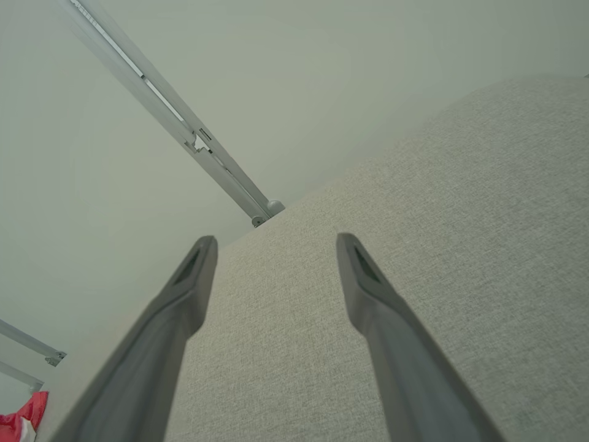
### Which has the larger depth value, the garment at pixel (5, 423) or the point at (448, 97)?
Probably the point at (448, 97).

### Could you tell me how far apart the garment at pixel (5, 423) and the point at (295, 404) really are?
approx 55.3 cm

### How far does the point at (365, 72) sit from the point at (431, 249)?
~52.5 cm

